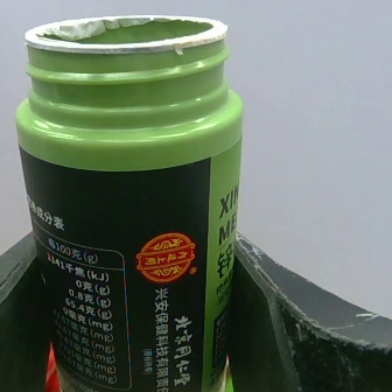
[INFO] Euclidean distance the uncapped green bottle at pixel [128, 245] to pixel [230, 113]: 1.3 inches
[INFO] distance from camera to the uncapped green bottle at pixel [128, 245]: 3.5 inches
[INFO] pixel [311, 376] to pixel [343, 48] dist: 20.7 inches
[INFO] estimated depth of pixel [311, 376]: 2.8 inches
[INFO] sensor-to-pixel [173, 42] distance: 3.1 inches
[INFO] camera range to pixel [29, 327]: 3.9 inches
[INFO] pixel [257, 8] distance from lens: 21.8 inches
